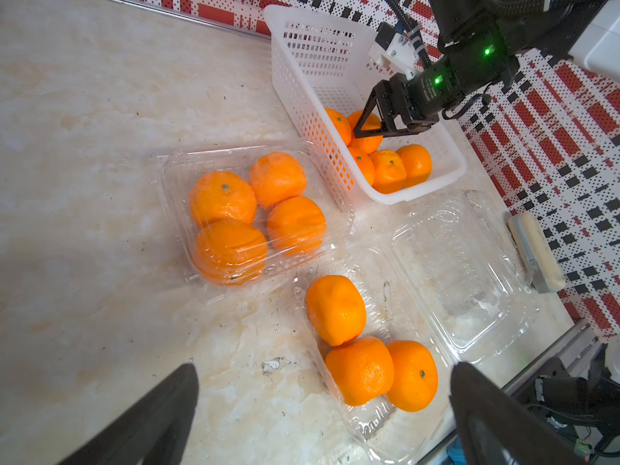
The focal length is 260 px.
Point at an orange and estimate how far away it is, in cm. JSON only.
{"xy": [336, 307], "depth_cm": 27.6}
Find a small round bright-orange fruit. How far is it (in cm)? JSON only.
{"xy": [411, 394], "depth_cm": 29.4}
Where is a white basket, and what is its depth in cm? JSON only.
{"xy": [326, 73], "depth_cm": 54.4}
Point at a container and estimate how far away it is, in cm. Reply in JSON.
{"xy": [184, 165], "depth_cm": 34.1}
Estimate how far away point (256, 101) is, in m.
0.447
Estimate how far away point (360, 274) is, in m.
0.391
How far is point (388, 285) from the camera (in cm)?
40.4
